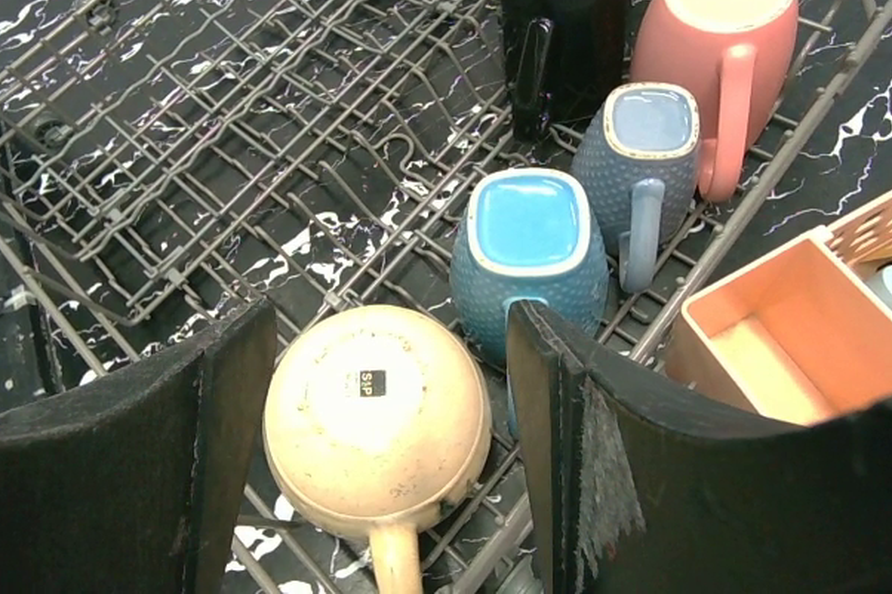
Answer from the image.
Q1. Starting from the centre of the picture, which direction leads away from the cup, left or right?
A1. Left

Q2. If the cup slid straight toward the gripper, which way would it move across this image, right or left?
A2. Left

